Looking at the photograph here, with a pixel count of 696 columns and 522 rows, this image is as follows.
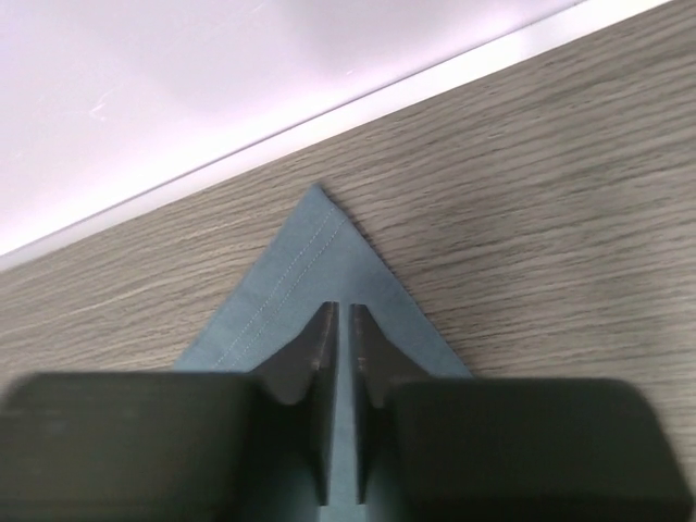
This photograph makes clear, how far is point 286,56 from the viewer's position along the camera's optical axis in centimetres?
17.6

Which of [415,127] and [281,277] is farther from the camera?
[281,277]

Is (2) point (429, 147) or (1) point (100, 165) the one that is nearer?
(2) point (429, 147)

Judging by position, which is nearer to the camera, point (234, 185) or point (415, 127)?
point (415, 127)

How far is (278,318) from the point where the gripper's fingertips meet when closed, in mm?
43

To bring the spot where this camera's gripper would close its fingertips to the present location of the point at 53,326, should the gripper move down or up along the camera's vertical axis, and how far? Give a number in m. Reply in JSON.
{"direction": "down", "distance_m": 0.023}

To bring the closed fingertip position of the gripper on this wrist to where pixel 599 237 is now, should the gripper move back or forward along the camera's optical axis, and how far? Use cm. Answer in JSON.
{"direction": "back", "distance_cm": 2.2}

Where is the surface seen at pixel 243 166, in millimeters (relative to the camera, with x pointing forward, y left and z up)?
(194, 49, 43)

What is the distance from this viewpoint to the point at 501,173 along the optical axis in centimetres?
14.1

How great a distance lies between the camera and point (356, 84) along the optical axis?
0.166 meters

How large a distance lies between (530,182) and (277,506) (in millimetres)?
118

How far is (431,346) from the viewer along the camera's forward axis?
0.495 ft

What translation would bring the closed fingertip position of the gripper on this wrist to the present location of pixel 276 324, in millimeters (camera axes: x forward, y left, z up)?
(33, 28, -9)

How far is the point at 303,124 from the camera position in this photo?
0.587 feet

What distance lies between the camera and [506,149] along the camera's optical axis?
0.140 metres

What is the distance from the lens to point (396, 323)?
15.7 centimetres

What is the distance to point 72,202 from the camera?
0.248 m

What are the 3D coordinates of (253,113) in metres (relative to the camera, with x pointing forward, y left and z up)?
(0.189, 0.043, 0.065)

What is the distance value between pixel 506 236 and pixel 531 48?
63 mm

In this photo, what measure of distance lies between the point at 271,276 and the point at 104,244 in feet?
0.389

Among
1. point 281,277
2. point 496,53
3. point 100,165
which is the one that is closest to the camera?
point 496,53

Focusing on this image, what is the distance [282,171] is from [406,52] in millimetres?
68

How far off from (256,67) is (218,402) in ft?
0.580

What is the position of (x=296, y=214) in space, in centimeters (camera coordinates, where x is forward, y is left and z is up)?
(17.8, 2.2, 1.9)

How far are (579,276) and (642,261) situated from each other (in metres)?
0.017

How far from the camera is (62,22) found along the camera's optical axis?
191mm

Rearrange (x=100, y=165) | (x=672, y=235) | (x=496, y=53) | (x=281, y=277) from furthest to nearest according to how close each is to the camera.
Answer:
(x=100, y=165) → (x=281, y=277) → (x=496, y=53) → (x=672, y=235)
